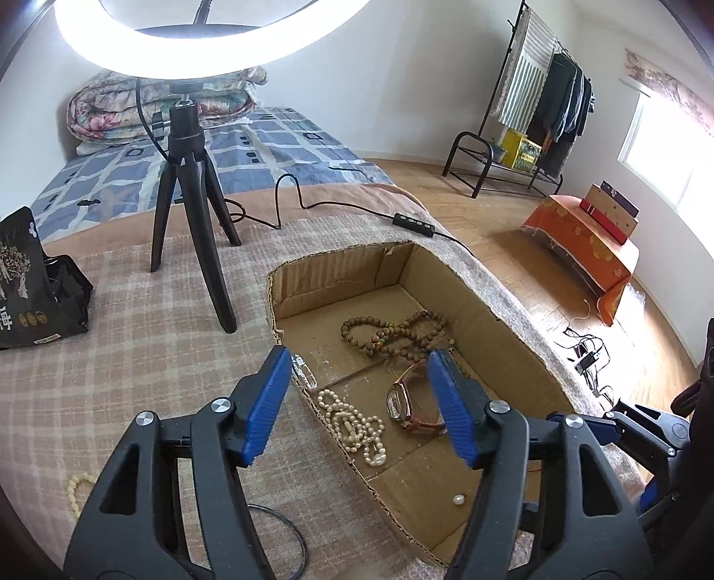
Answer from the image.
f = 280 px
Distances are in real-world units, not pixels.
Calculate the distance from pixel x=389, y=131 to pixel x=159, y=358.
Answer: 1843mm.
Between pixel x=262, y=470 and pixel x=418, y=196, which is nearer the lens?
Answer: Pixel x=262, y=470.
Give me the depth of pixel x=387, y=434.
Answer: 190mm.
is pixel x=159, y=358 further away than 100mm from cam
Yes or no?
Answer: Yes.
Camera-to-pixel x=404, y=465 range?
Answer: 172mm.
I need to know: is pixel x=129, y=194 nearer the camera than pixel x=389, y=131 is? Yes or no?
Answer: Yes.
